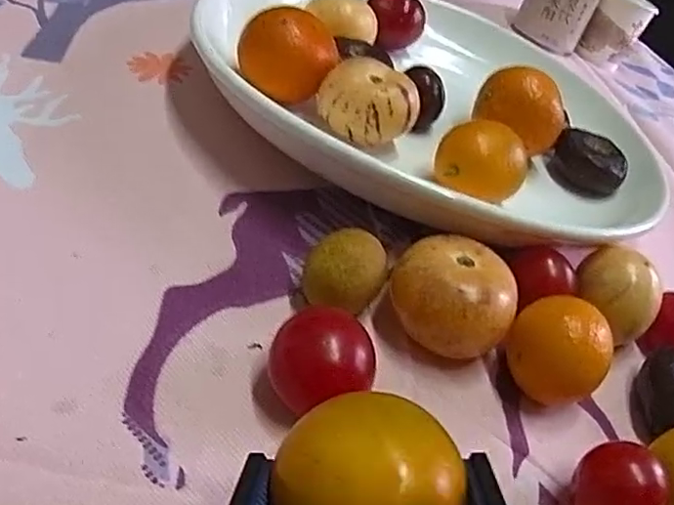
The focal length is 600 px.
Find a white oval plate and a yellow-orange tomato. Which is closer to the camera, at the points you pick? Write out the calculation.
White oval plate: pixel (610, 209), depth ≈ 28.4 cm
Yellow-orange tomato: pixel (370, 483), depth ≈ 10.0 cm
Depths: 10.0 < 28.4
Closer to the camera: yellow-orange tomato
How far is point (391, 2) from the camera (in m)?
0.320
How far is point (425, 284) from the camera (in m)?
0.181
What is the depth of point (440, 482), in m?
0.104
